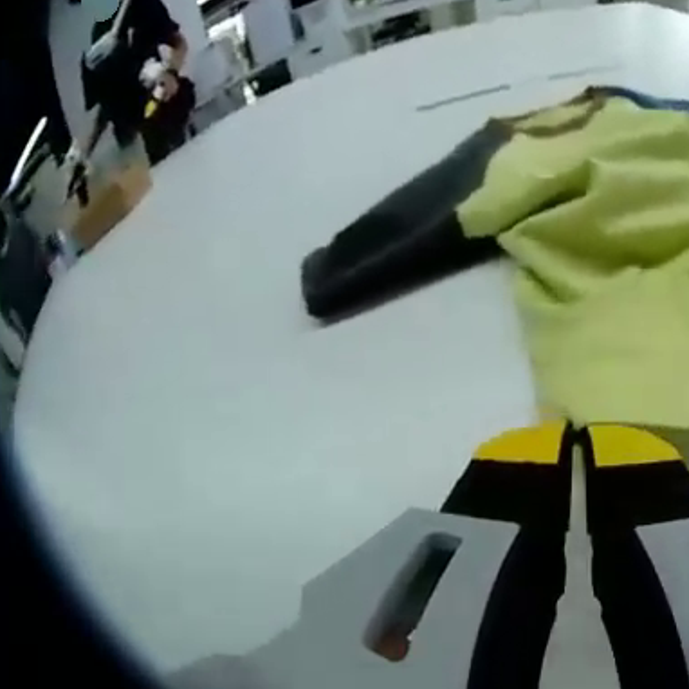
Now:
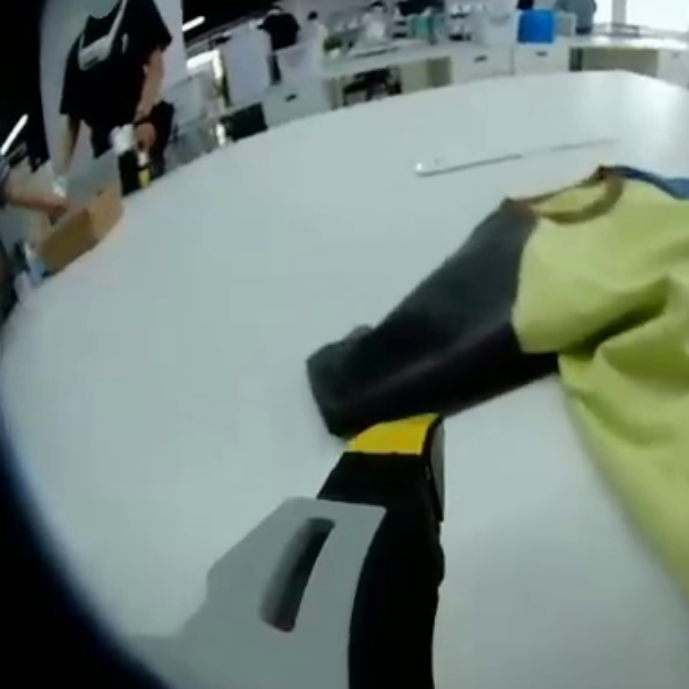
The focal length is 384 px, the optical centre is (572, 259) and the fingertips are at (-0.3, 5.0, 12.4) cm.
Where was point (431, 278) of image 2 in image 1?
[403, 185]
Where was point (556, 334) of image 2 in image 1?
[494, 221]
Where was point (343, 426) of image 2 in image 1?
[322, 309]
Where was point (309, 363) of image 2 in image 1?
[302, 268]
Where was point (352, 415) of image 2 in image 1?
[327, 298]
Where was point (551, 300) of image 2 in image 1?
[497, 194]
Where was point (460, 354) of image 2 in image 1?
[414, 242]
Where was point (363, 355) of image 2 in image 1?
[336, 249]
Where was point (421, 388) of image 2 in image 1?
[382, 272]
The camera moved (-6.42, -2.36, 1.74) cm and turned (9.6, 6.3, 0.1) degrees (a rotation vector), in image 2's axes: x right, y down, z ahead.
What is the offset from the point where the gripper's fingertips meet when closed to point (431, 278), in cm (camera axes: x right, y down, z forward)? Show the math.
Same point in image 1: (403, 185)
Lens distortion: too large to triangulate
Depth by eye ≈ 24.4 cm
Right of the camera ≈ -9.4 cm
Down from the camera ≈ 1.3 cm
From the fingertips = (right, down, depth) − fingertips = (-9.4, 1.3, 24.4) − (-0.3, 5.0, 12.4) = (-9.1, -3.7, 12.0) cm
Between the fingers? no
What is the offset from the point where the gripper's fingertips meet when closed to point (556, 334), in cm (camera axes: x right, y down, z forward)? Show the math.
Same point in image 1: (494, 221)
Lens distortion: small
Corrected for the turn = (494, 221) rotated by (-9.6, -6.3, -0.1) degrees = (449, 286)
Shift in x = 449 − 556 = -107 px
Pixels from centre = 449 − 572 = -123 px
Depth = (focal length × move right − pixels from centre × move ahead) ÷ shift = (384 × (-6.42) − (-123) × 1.74) ÷ (-107) = (-2465.28 − (-214.02)) ÷ (-107) = -2251.26 ÷ (-107) = 21.0 cm
Right of the camera = (x − centre x) × depth ÷ focal length = (556 − 572) × 21.0 ÷ 384 = -0.9 cm
Down from the camera = (y − centre y) × depth ÷ focal length = (334 − 259) × 21.0 ÷ 384 = 4.1 cm
From the fingertips = (right, down, depth) − fingertips = (-0.9, 4.1, 21.0) − (-0.3, 5.0, 12.4) = (-0.6, -0.9, 8.6) cm
Between the fingers? no
